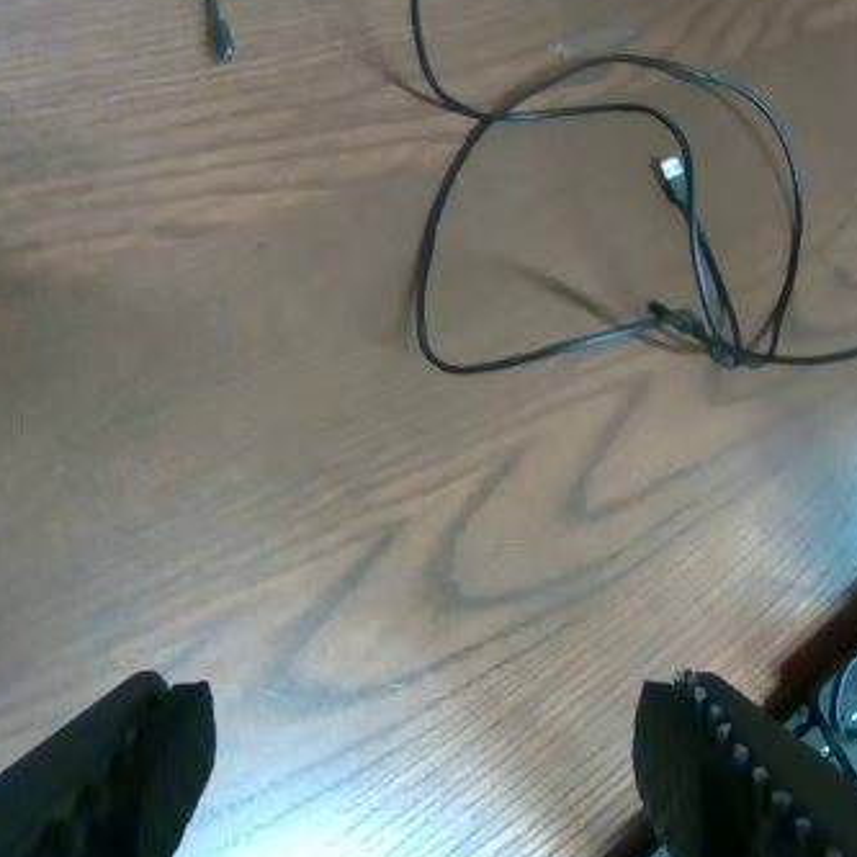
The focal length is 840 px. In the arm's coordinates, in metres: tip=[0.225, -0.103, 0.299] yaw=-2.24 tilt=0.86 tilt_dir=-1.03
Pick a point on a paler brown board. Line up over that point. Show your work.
Paler brown board: pixel (42, 438)
Spot straight below the gripper: (154, 714)
Offset right in the picture ≈ -0.062 m
Offset up in the picture ≈ 0.119 m
Picture right, in the arm's axes = (cos(yaw), sin(yaw)) = (cos(-2.24), sin(-2.24)) = (-0.620, -0.784)
Picture up, in the arm's axes = (-sin(yaw), cos(yaw)) = (0.784, -0.620)
Move = offset right × picture right + offset up × picture up = -0.062 × (-0.620, -0.784) + 0.119 × (0.784, -0.620) = (0.132, -0.025) m
Target = tip + move = (0.225, -0.103) + (0.132, -0.025) = (0.357, -0.128) m
Length of the move = √(0.132² + (-0.025)²) = 0.134 m
Lined up to begin with (within 0.02 m)? 0.134 ≥ 0.02, so no
